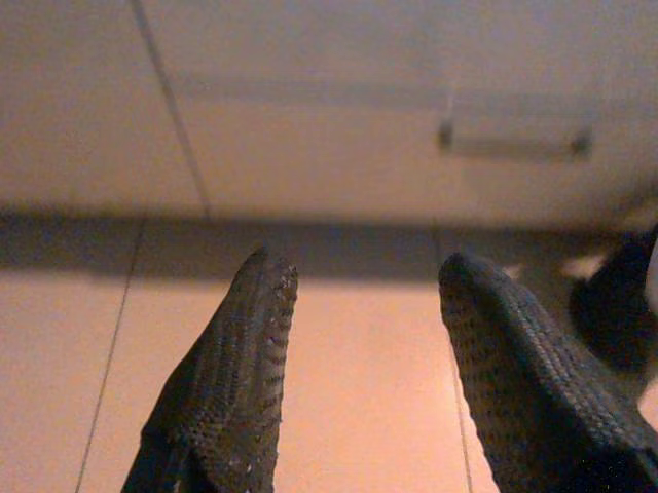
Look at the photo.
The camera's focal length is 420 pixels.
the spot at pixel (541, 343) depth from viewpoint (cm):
6.5
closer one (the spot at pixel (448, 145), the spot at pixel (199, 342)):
spot at pixel (199, 342)
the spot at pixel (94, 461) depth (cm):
61.7
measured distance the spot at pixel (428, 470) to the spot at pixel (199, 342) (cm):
65.6
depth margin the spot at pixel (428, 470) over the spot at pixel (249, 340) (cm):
55.1
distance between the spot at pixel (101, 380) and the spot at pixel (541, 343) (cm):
75.9
